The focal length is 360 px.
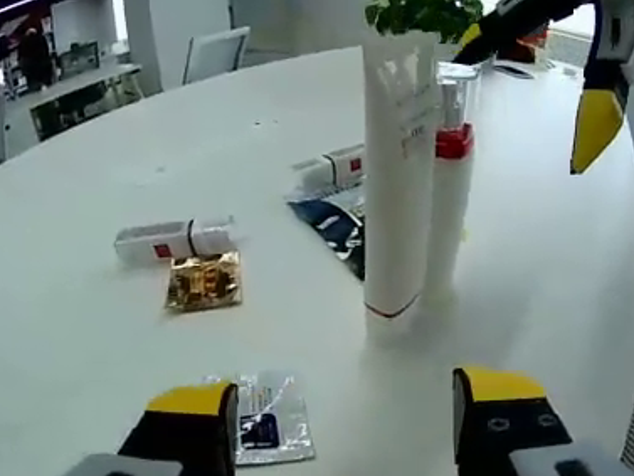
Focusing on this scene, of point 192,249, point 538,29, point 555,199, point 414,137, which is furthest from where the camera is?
point 555,199

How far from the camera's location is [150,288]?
0.289 meters

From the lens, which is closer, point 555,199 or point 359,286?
point 359,286

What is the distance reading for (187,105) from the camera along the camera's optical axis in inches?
30.80

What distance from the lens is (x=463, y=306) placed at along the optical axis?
0.822 ft

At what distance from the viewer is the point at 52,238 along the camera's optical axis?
36.2 cm

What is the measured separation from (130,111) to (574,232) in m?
0.986

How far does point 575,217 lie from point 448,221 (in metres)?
0.236

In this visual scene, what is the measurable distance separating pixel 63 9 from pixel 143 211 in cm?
572.9

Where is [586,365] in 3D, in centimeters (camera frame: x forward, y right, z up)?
(18.7, 18.7, -9.6)

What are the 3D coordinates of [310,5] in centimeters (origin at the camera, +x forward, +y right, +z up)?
(252.6, -8.0, 193.1)

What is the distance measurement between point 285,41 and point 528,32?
3.142 meters

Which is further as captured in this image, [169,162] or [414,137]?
[169,162]

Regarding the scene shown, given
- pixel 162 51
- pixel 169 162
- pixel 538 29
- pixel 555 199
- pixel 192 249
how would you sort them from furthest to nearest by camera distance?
1. pixel 162 51
2. pixel 169 162
3. pixel 555 199
4. pixel 192 249
5. pixel 538 29

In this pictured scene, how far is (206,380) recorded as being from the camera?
0.217m

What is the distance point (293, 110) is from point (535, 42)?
128.0 centimetres

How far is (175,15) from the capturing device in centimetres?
215.9

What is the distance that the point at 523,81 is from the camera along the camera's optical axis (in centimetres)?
87.0

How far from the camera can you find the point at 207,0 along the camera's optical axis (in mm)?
2290

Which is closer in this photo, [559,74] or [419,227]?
[419,227]

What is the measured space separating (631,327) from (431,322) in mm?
179

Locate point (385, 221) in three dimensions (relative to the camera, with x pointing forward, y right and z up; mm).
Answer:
(170, 33, 8)

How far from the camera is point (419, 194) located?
0.561 ft
